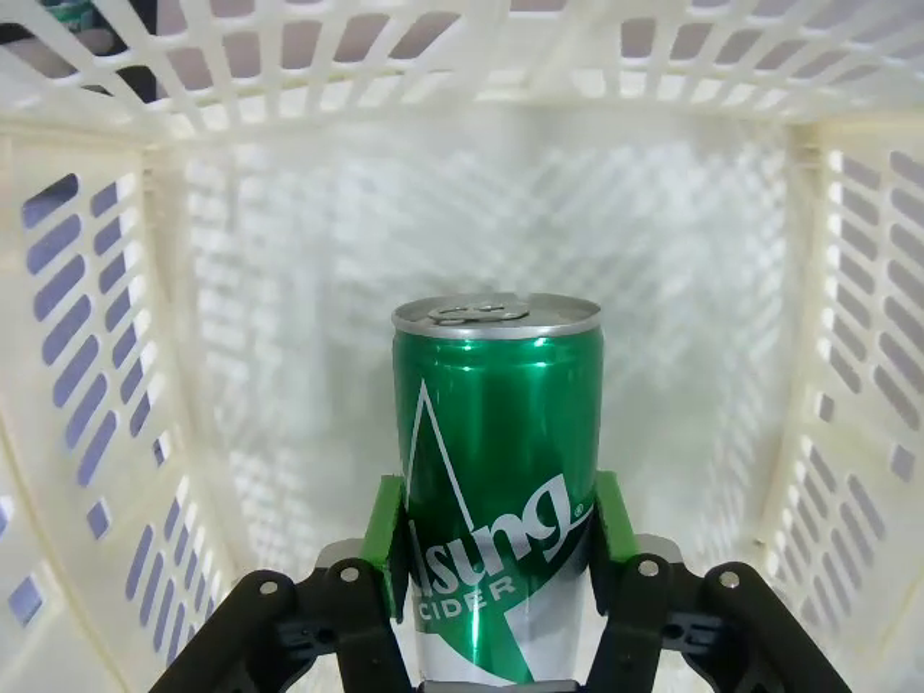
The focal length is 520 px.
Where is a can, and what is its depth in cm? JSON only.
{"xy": [498, 371], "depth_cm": 10.7}
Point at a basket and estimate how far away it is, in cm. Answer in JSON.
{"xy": [238, 176], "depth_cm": 15.3}
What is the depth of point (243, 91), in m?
0.11
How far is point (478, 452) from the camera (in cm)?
11.0
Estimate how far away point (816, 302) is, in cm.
16.3
